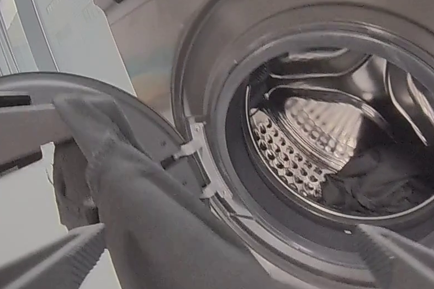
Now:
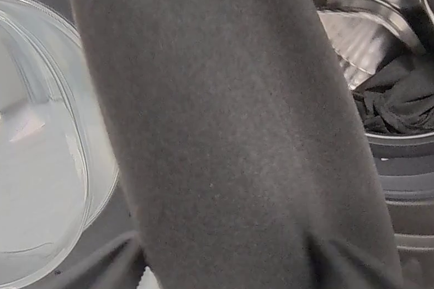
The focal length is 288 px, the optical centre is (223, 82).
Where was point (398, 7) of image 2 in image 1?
[371, 99]
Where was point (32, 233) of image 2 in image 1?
out of view
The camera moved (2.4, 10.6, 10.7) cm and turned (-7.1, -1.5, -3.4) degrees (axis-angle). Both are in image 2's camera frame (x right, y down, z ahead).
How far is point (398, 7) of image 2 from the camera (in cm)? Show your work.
In image 1: (371, 99)
Lens distortion: too large to triangulate
Depth: about 40.9 cm
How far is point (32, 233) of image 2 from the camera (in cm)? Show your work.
In image 1: out of view, so can't triangulate
Depth: about 26.9 cm
